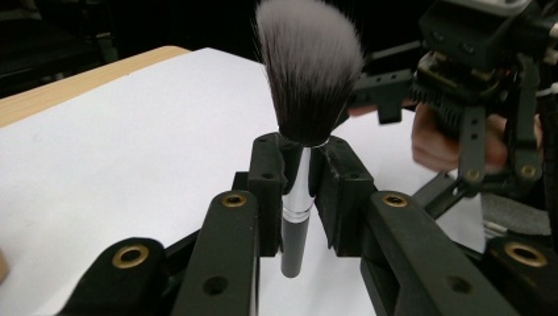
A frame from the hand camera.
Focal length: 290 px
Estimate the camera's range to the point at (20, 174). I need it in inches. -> Depth: 10.3 in.
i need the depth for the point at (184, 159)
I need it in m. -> About 0.309 m.
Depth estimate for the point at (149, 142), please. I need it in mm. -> Estimated at 322 mm.
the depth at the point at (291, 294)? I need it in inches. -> Approximately 8.4 in.
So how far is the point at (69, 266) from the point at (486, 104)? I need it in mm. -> Around 300 mm, point to point.
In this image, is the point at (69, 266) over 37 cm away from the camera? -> no
